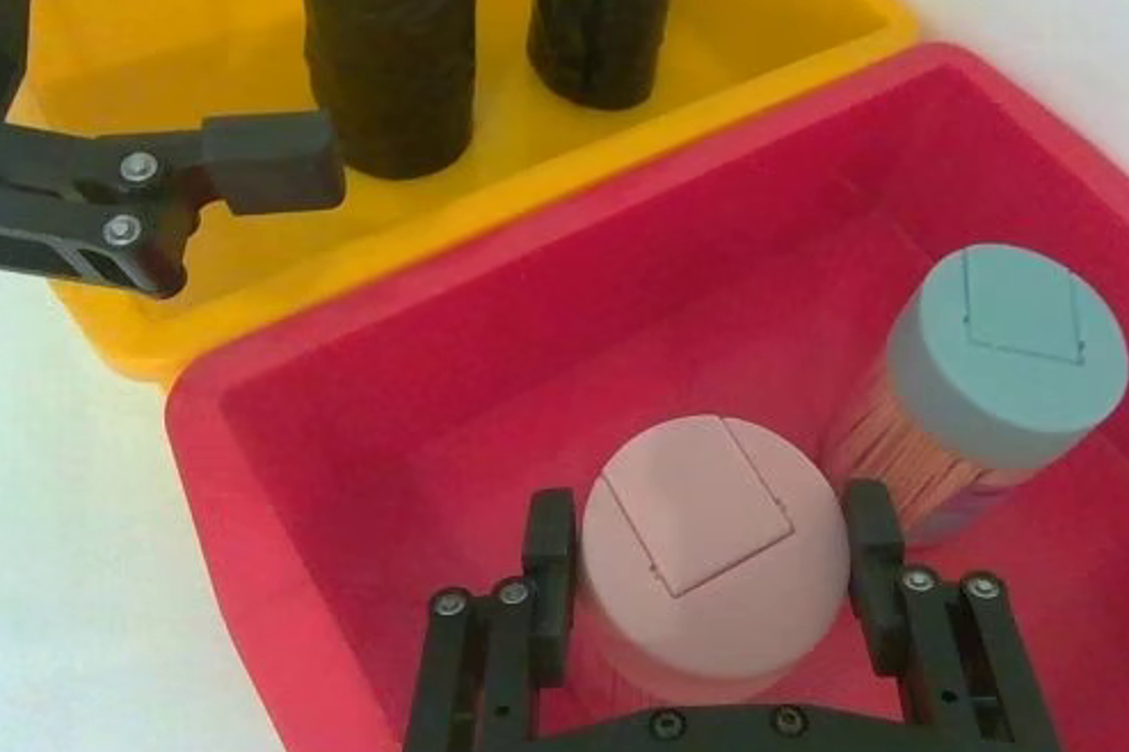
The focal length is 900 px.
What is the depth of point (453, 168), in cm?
29.6
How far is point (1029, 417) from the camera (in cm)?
18.4
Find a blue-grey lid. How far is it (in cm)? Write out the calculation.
Pixel: (1011, 355)
Edge pixels: (928, 278), (1085, 435)
Span in the image = √((1085 - 928)² + (435 - 278)²) = 222 px
Actual span ≈ 4.6 cm
Depth = focal length × actual span / span in the image = 900 × 4.6 / 222 = 18.6 cm
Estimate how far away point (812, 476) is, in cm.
16.6
